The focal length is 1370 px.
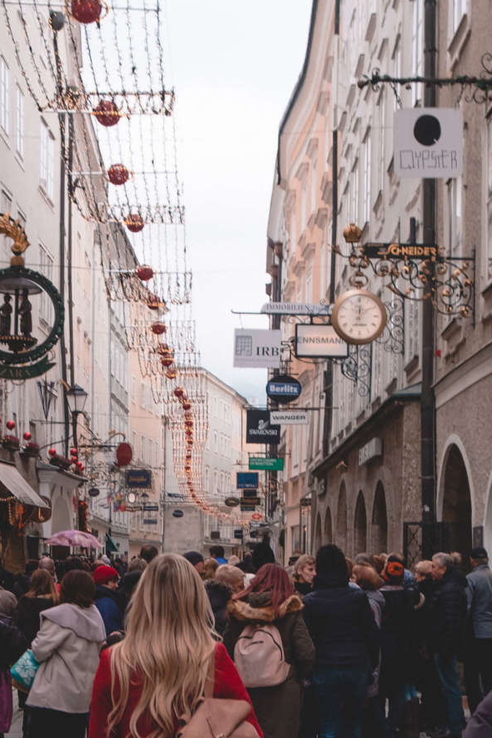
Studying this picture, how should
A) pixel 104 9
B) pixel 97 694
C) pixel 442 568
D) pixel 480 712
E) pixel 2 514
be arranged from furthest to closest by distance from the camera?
pixel 2 514 > pixel 104 9 > pixel 442 568 > pixel 97 694 > pixel 480 712

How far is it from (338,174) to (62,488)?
13.2m

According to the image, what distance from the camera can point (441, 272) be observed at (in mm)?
18121

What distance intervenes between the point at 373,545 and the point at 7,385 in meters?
10.0

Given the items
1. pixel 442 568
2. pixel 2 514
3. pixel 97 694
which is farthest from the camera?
pixel 2 514

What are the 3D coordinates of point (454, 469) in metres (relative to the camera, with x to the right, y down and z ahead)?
(3.00, 1.45, 19.84)

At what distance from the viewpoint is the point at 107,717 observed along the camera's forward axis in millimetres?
4486

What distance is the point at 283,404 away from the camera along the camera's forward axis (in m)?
48.6

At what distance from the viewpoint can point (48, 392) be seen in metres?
40.2

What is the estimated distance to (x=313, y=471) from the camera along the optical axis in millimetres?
42558

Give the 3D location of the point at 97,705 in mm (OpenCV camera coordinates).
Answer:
(-500, 1140, 4537)

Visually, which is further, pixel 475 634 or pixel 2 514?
pixel 2 514

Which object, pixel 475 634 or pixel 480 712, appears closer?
pixel 480 712

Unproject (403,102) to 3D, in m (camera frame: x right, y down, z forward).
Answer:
(2.76, -4.66, 24.90)

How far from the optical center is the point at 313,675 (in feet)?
33.2

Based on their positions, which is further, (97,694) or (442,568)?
(442,568)

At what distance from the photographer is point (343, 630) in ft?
32.7

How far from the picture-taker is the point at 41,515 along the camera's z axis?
1309 inches

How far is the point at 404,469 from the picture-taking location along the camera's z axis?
22.3 metres

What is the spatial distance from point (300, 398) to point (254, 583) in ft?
129

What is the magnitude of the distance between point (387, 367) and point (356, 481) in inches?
197

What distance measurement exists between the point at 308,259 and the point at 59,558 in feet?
88.9

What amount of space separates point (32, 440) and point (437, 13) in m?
18.4
